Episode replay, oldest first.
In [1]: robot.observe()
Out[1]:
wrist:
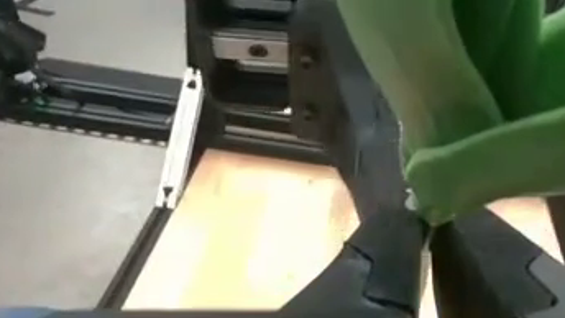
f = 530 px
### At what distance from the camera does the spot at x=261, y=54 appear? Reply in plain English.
It's 0.176m away.

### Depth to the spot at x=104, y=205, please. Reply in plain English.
1.807m from the camera.

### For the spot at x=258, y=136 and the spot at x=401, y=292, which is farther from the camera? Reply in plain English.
The more distant is the spot at x=258, y=136.

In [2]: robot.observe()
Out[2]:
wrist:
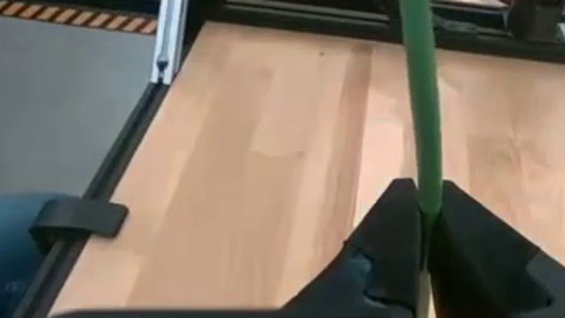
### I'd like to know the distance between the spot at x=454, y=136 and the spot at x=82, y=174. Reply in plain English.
Roughly 1.282m in a straight line.

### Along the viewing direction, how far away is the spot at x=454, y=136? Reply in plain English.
Roughly 0.466m from the viewpoint.

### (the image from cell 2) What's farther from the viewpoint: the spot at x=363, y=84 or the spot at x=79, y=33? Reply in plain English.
Looks like the spot at x=79, y=33.

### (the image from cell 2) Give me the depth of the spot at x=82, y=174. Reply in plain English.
1.552m.

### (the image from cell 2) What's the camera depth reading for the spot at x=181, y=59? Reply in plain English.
0.545m from the camera.

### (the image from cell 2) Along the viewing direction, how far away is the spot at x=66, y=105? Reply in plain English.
Roughly 1.734m from the viewpoint.

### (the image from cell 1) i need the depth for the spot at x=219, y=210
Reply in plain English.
I'd say 0.591m.

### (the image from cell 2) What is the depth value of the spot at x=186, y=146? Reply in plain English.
Roughly 0.467m from the viewpoint.

